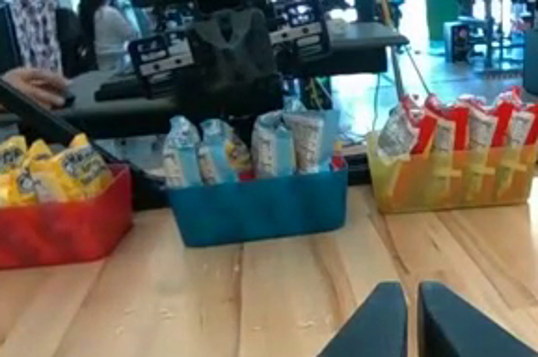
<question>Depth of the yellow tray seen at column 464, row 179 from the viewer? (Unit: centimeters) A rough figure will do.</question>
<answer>65 centimeters</answer>
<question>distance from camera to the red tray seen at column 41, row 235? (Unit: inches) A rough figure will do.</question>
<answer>23 inches</answer>
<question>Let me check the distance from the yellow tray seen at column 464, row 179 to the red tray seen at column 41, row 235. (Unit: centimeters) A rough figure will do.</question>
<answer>43 centimeters</answer>
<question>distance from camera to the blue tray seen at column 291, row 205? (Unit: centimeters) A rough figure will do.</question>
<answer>61 centimeters</answer>
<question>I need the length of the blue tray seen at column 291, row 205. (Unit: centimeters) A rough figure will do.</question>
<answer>17 centimeters</answer>
